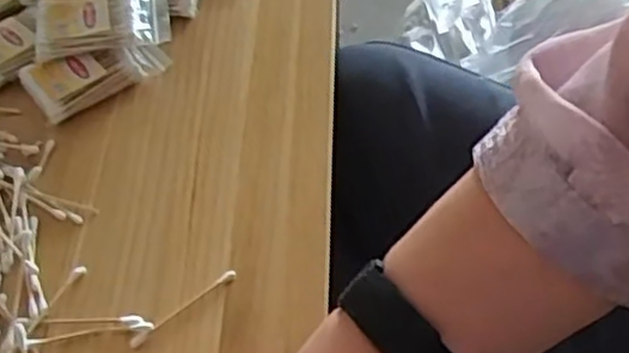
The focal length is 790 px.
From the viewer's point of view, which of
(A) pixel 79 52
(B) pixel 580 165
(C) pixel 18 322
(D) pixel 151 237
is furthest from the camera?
(A) pixel 79 52

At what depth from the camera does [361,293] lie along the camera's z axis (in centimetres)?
33.2

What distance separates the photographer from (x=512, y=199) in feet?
1.01

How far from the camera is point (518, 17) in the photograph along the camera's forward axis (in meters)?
0.77

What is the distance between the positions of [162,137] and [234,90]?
6.3 centimetres

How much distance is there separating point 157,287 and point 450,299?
0.21 meters

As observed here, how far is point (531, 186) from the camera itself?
0.998ft

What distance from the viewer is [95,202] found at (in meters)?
0.50

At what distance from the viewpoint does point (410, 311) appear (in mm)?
321

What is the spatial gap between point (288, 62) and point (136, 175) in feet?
0.47

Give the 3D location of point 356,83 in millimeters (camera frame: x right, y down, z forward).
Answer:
(31, -69, 587)

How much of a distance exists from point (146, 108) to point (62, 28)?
84 millimetres

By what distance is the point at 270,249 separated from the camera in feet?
1.58

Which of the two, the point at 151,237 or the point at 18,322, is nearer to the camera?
the point at 18,322

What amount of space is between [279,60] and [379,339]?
0.989ft

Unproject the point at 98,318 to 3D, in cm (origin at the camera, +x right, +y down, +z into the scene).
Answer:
(-12.4, 8.2, 44.5)

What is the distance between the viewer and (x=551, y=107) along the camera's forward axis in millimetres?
299

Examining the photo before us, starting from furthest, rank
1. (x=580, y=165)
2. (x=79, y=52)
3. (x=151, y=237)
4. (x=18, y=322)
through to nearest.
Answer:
(x=79, y=52) > (x=151, y=237) > (x=18, y=322) > (x=580, y=165)

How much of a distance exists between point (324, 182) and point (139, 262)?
5.19 inches

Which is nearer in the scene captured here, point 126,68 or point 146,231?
point 146,231

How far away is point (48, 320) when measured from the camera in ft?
1.45

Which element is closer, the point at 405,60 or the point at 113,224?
the point at 113,224

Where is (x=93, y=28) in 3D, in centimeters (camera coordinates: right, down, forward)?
(-15.4, -10.4, 54.6)
